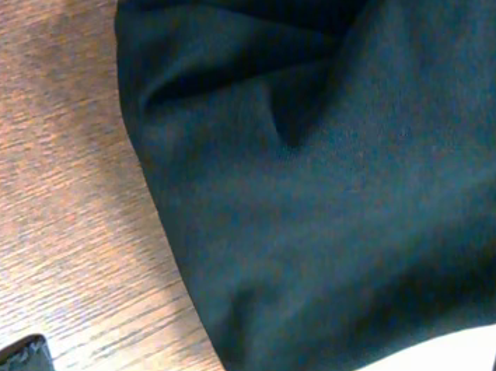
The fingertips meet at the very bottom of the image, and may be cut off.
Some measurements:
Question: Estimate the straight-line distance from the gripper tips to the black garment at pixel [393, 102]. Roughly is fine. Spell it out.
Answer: Ten centimetres.

